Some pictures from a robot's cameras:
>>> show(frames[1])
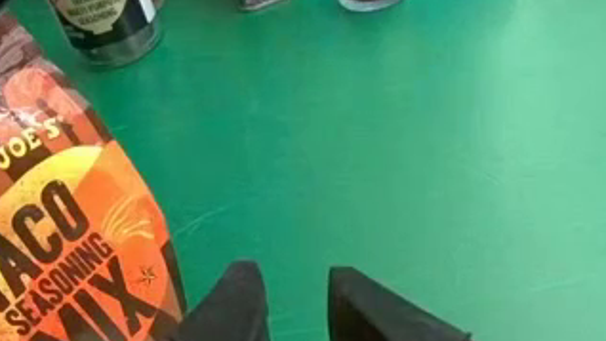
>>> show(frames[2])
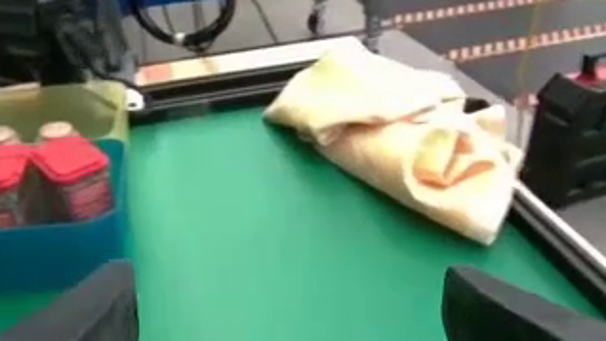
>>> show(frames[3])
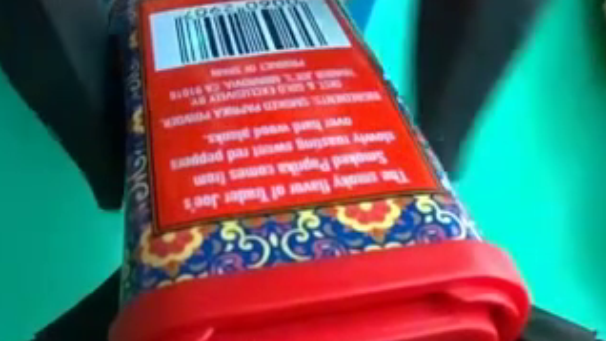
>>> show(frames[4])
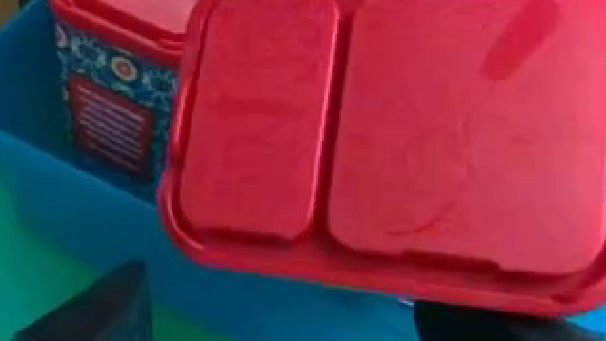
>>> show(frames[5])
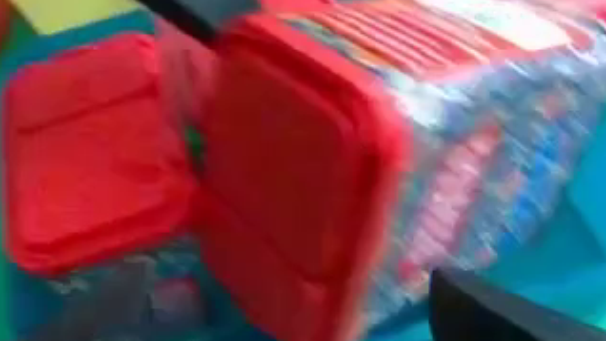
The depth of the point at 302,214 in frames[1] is 0.245 m.
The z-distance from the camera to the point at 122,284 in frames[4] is 0.090 m.
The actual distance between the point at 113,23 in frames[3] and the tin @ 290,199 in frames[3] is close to 0.056 m.
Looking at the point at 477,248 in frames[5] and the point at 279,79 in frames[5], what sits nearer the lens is the point at 279,79 in frames[5].
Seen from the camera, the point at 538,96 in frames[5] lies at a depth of 0.123 m.
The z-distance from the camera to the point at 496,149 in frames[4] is 0.077 m.
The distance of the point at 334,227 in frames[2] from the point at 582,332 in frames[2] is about 0.463 m.
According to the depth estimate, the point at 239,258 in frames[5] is 0.131 m from the camera.
